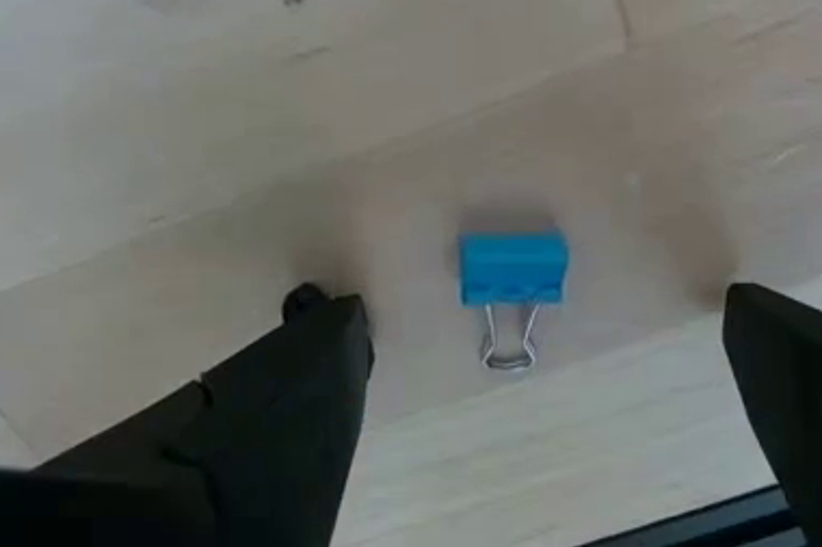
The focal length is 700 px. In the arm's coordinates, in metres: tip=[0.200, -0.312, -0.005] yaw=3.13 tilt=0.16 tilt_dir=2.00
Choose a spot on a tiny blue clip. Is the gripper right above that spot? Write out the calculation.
Tiny blue clip: at (513, 271)
Where the gripper would land: (544, 308)
Offset right in the image ≈ -0.005 m
Offset up in the image ≈ 0.009 m
Image right, in the arm's axes = (cos(yaw), sin(yaw)) = (cos(3.13), sin(3.13)) = (-1.000, 0.012)
Image up, in the arm's axes = (-sin(yaw), cos(yaw)) = (-0.012, -1.000)
Move = offset right × image right + offset up × image up = -0.005 × (-1.000, 0.012) + 0.009 × (-0.012, -1.000) = (0.005, -0.009) m
Target = tip + move = (0.200, -0.312) + (0.005, -0.009) = (0.205, -0.321) m
Length of the move = √(0.005² + (-0.009)²) = 0.010 m
Lined up (within 0.02 m)? 0.010 < 0.02, so yes
